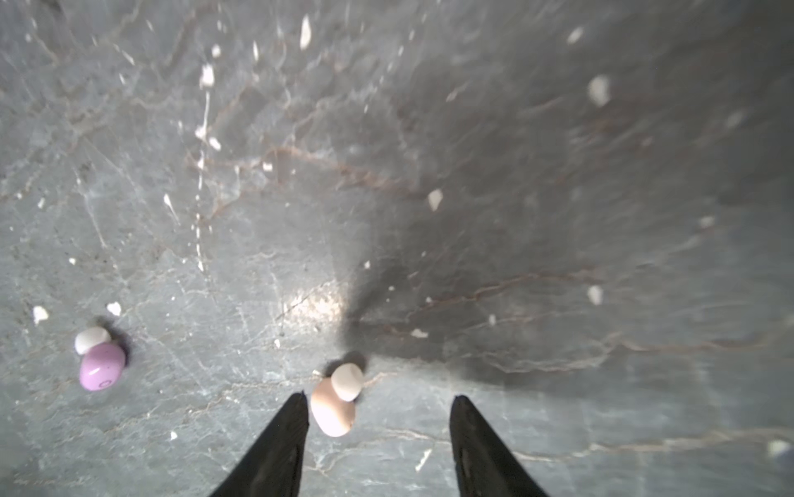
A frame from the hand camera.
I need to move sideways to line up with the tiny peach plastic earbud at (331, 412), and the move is 0.021 m to the left.
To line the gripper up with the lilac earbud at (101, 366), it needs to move 0.131 m to the left.
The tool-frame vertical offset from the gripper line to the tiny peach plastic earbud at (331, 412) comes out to 0.015 m down.
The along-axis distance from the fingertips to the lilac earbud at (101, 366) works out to 0.029 m.
